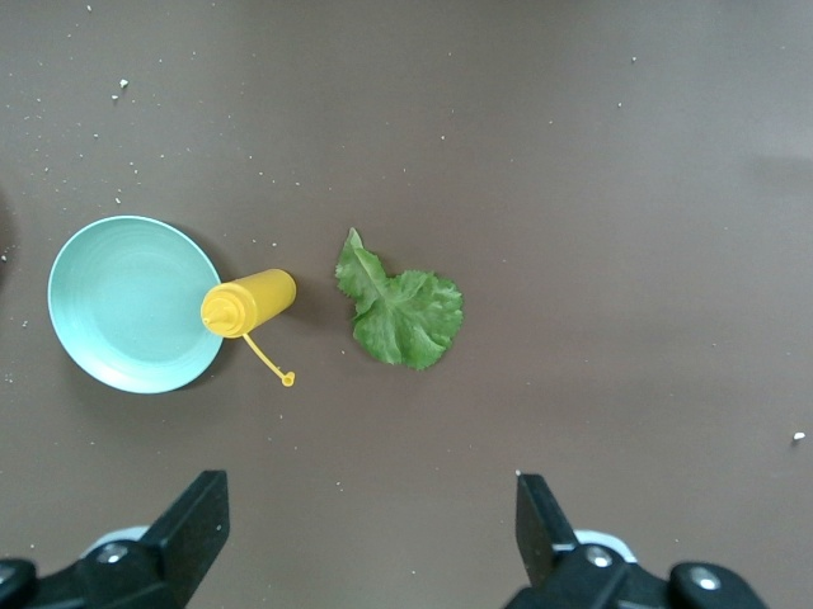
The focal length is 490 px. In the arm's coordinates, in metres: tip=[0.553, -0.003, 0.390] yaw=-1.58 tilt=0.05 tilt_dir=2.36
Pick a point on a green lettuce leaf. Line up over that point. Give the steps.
Green lettuce leaf: pixel (408, 320)
Going straight down, the gripper lands at: (409, 307)
Offset right in the image ≈ -0.001 m
Offset up in the image ≈ -0.014 m
Image right, in the arm's axes = (cos(yaw), sin(yaw)) = (cos(-1.58), sin(-1.58)) = (-0.009, -1.000)
Image up, in the arm's axes = (-sin(yaw), cos(yaw)) = (1.000, -0.009)
Move = offset right × image right + offset up × image up = -0.001 × (-0.009, -1.000) + (-0.014) × (1.000, -0.009) = (-0.014, 0.001) m
Goal = tip + move = (0.553, -0.003) + (-0.014, 0.001) = (0.539, -0.002) m
Distance to move = √((-0.014)² + 0.001²) = 0.014 m
Already lined up (within 0.02 m)? 0.014 < 0.02, so yes
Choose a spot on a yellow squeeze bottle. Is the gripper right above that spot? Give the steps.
Yellow squeeze bottle: pixel (238, 305)
Going straight down, the gripper lands at: (409, 307)
Offset right in the image ≈ -0.136 m
Offset up in the image ≈ 0.026 m
Image right, in the arm's axes = (cos(yaw), sin(yaw)) = (cos(-1.58), sin(-1.58)) = (-0.009, -1.000)
Image up, in the arm's axes = (-sin(yaw), cos(yaw)) = (1.000, -0.009)
Move = offset right × image right + offset up × image up = -0.136 × (-0.009, -1.000) + 0.026 × (1.000, -0.009) = (0.027, 0.136) m
Goal = tip + move = (0.553, -0.003) + (0.027, 0.136) = (0.580, 0.133) m
Distance to move = √(0.027² + 0.136²) = 0.139 m
Lined up (within 0.02 m)? 0.139 ≥ 0.02, so no
